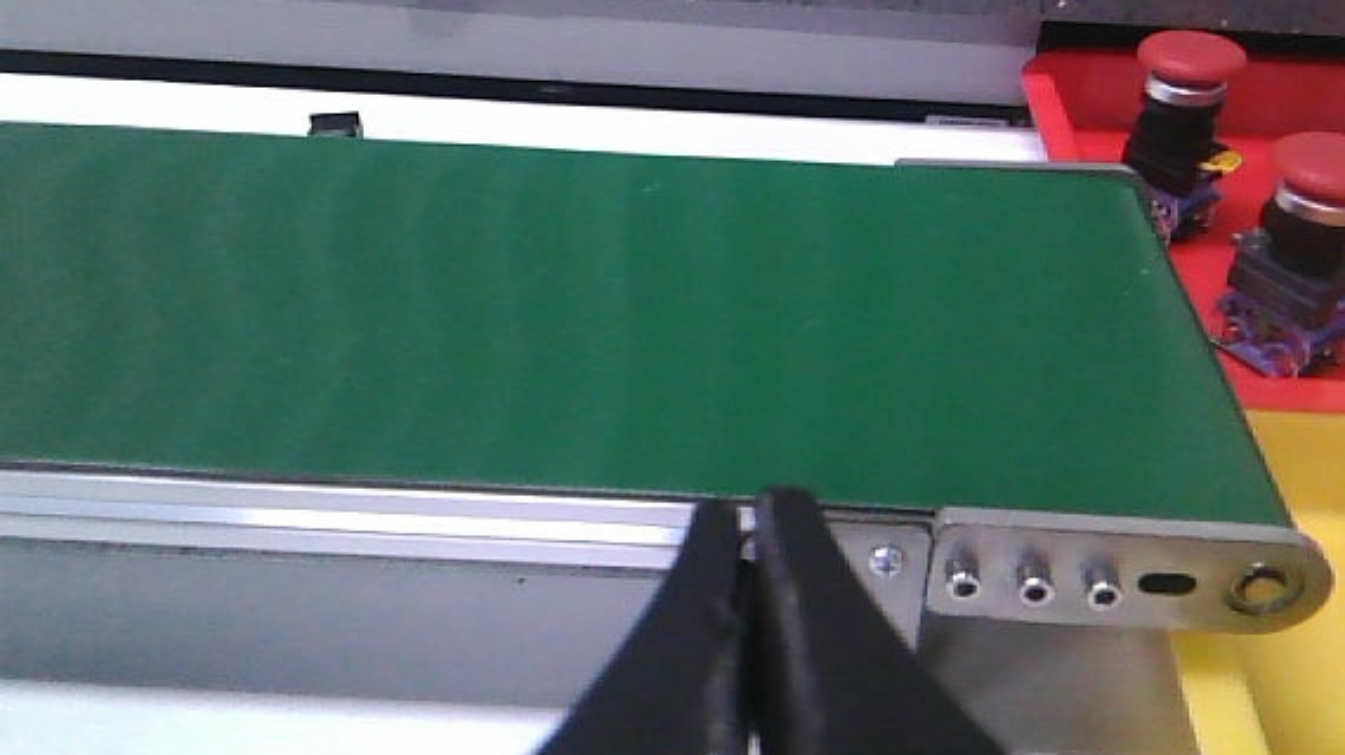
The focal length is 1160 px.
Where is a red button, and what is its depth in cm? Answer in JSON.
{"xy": [1183, 57], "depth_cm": 41.4}
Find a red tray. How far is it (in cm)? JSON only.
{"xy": [1081, 93], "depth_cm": 52.2}
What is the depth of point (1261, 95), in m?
0.52
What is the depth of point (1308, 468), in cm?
33.0
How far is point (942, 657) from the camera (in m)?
0.29
